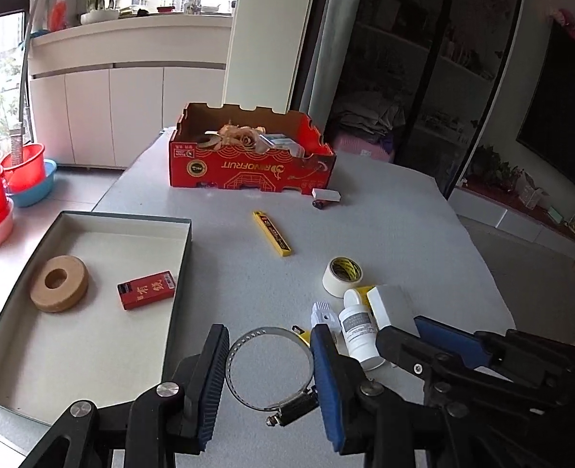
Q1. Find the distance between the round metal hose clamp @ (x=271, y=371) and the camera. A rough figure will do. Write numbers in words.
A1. Twenty-eight centimetres

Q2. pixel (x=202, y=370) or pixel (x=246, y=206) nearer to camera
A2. Pixel (x=202, y=370)

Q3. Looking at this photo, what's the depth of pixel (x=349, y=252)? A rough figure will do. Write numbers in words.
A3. Forty-six centimetres

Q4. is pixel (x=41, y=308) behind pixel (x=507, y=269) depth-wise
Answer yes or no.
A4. No

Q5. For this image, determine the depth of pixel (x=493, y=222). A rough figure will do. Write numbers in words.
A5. One hundred eighty centimetres

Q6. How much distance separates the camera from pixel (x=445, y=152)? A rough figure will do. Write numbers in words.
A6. One hundred fifty-eight centimetres

